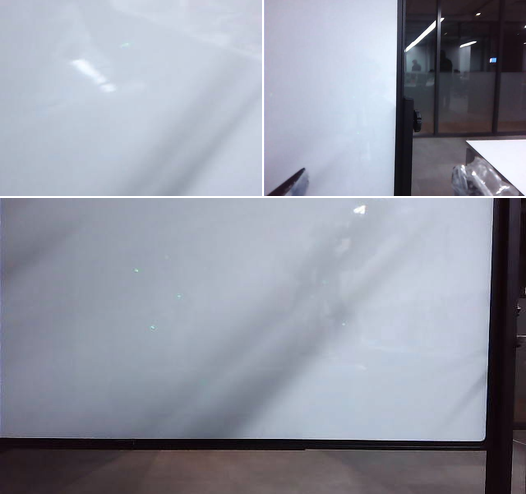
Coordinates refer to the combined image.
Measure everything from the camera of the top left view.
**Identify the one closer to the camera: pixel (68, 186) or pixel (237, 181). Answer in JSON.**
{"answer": "pixel (68, 186)"}

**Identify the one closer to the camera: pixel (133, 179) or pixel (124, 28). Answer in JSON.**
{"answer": "pixel (124, 28)"}

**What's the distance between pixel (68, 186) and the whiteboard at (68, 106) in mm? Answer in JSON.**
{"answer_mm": 112}

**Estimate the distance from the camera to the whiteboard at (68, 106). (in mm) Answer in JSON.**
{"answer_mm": 397}

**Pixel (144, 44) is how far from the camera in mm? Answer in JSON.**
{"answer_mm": 416}

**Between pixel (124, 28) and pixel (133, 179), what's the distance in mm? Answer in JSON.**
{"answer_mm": 221}

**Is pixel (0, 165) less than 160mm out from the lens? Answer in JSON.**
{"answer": false}

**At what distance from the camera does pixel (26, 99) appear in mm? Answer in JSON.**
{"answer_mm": 368}

